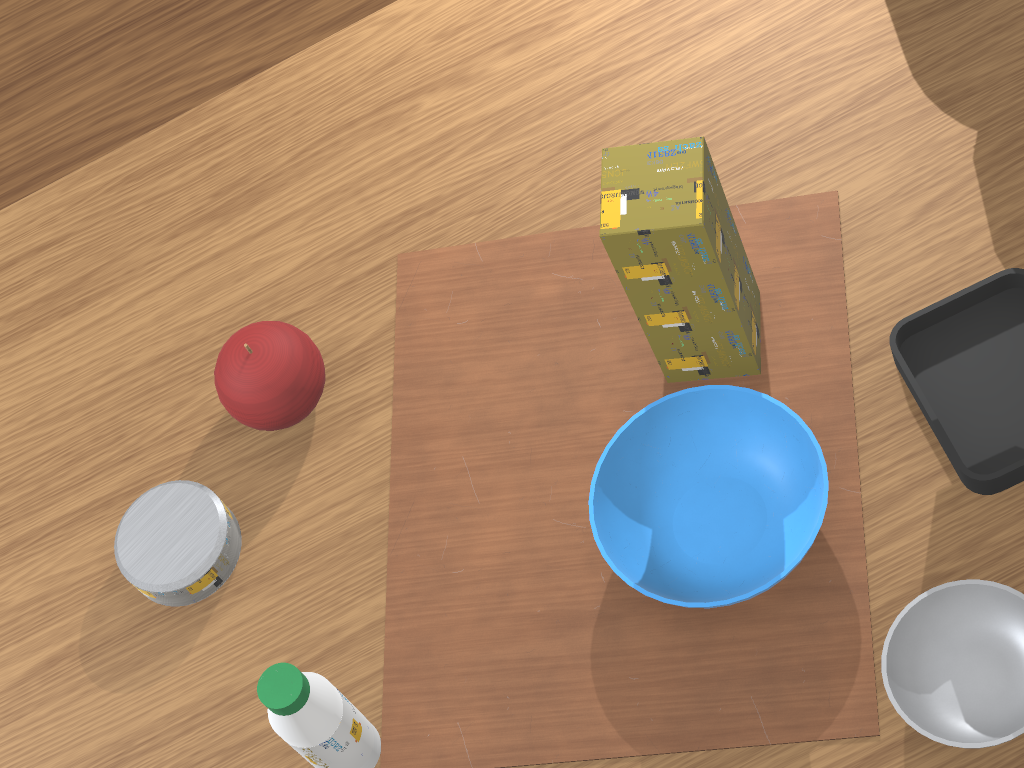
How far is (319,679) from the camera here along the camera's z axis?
4.545ft

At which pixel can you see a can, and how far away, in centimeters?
(178, 543), 153.3 centimeters

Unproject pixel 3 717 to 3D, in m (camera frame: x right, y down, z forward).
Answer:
(-0.356, 0.234, 1.548)

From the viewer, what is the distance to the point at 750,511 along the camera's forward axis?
4.781 feet

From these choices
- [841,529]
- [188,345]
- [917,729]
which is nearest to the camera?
[917,729]

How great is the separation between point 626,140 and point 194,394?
370mm

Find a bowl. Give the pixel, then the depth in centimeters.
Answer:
(708, 496), 147.1 centimeters

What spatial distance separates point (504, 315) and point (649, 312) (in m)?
0.177

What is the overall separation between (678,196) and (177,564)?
0.445m

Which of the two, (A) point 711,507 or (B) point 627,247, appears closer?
(B) point 627,247

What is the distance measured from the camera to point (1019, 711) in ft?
4.413

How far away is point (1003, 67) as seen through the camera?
1.568m

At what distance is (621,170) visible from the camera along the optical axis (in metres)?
1.372

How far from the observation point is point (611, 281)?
61.95 inches

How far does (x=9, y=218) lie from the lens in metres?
1.757

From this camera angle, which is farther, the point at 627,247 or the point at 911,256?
the point at 911,256

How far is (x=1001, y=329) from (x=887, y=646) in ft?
0.800

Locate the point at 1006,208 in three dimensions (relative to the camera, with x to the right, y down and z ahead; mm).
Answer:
(339, -120, 1515)

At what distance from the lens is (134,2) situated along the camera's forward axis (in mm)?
2849
